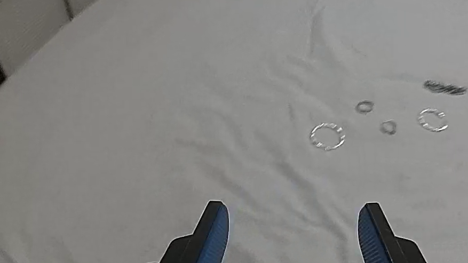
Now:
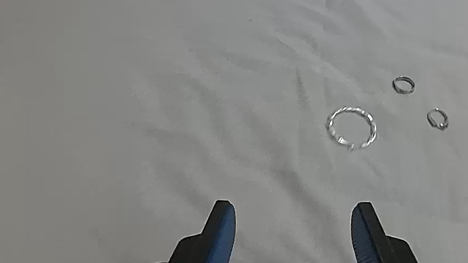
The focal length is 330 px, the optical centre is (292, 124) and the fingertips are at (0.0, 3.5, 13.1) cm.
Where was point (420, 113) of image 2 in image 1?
[375, 124]
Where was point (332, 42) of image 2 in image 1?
[312, 80]
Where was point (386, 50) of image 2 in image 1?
[352, 83]
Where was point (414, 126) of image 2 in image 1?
[370, 134]
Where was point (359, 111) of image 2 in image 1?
[332, 126]
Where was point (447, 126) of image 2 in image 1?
[395, 132]
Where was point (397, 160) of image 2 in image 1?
[357, 156]
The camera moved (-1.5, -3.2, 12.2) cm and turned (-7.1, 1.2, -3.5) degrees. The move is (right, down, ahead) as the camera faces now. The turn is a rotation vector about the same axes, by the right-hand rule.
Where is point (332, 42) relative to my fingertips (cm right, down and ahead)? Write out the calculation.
Match in image 1: (312, 80)
Lens distortion: small
Without the rotation = (312, 80) rotated by (7.1, -1.2, 3.5) degrees = (309, 39)
Parallax in x = 309 - 332 = -23 px
Pixels from centre = 309 - 292 = 17 px
Depth = (focal length * move right - pixels from centre * move ahead) / parallax = (330 * (-1.5) - 17 * 12.2) / (-23) = (-495 - 207.4) / (-23) = -702.4 / (-23) = 30.5 cm
Right of the camera: about 3.8 cm
Down from the camera: about -7.7 cm
From the fingertips = (right, down, depth) - fingertips = (3.8, -7.7, 30.5) - (0.0, 3.5, 13.1) = (3.8, -11.2, 17.4) cm
Between the fingers? no
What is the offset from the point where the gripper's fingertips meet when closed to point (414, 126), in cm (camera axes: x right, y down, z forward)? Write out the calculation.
Match in image 1: (370, 134)
Lens distortion: too large to triangulate
Depth by eye: about 25.7 cm
Right of the camera: about 10.1 cm
Down from the camera: about 0.2 cm
From the fingertips = (right, down, depth) - fingertips = (10.1, 0.2, 25.7) - (0.0, 3.5, 13.1) = (10.1, -3.3, 12.6) cm
Between the fingers? no
